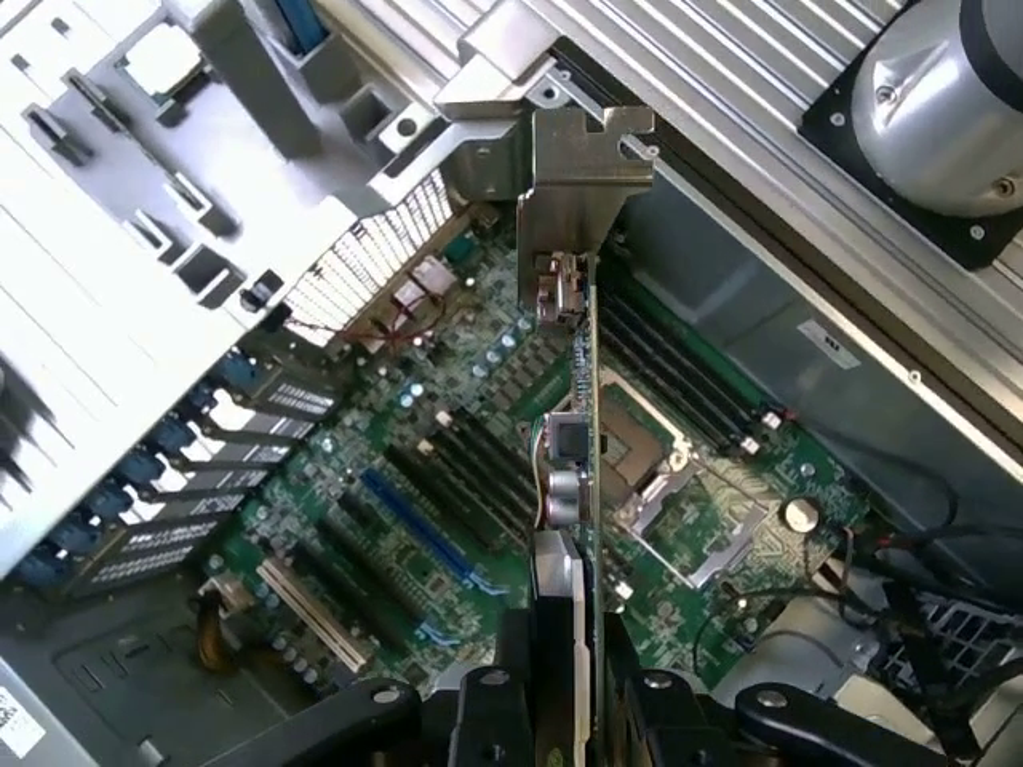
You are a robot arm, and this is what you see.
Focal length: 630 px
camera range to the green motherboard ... 385 millimetres
